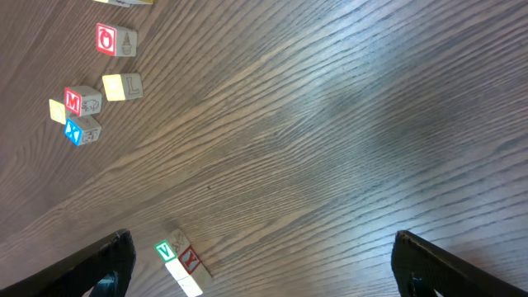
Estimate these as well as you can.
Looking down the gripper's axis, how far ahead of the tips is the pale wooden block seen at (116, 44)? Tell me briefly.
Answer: 24.5 centimeters in the pointing direction.
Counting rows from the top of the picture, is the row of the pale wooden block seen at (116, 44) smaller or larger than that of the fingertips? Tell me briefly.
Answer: The row number is smaller for the pale wooden block seen at (116, 44).
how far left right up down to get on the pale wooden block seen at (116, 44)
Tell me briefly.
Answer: 16.4 centimeters to the left and 5.3 centimeters up should do it.
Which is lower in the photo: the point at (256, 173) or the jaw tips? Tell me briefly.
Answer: In the photo, the jaw tips appear lower than the point at (256, 173).
